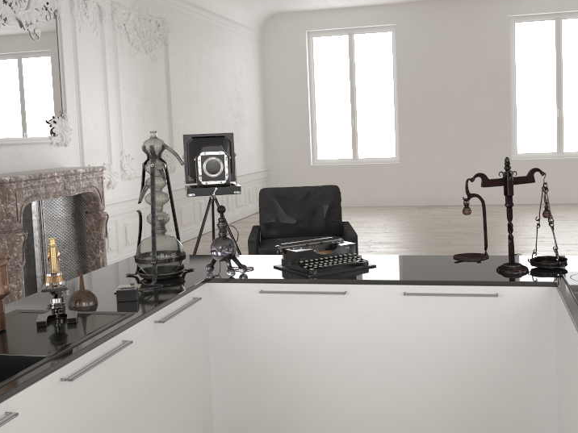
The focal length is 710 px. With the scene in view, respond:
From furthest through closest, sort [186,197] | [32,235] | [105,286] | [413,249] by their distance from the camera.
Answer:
[186,197] > [413,249] > [32,235] > [105,286]

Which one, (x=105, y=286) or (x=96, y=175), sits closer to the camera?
(x=105, y=286)

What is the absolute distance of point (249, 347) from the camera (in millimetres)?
3141

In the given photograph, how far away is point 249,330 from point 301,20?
1142cm

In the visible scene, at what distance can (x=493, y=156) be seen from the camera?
13.1m

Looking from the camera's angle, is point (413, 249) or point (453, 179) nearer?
point (413, 249)

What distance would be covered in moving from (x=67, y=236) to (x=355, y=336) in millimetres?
4849

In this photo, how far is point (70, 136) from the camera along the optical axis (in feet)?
24.3

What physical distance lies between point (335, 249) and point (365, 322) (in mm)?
436

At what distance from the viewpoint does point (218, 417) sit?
3222 mm

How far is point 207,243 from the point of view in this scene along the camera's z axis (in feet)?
32.7

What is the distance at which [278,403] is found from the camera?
10.3ft

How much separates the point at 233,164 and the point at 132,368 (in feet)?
15.9

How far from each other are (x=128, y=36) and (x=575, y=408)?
7472mm

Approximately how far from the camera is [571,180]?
12807mm

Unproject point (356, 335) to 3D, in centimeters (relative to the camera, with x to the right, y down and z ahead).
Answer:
(28, 50, 301)

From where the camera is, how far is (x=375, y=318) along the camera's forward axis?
2979 millimetres

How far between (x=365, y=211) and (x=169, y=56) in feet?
16.1

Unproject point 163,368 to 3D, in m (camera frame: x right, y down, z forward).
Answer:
(-0.47, 0.57, 2.73)

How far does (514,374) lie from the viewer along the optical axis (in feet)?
9.39

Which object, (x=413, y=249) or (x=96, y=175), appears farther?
(x=413, y=249)

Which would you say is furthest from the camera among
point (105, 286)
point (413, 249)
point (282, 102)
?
point (282, 102)

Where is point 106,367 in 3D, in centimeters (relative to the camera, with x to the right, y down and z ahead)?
(-58, 48, 232)
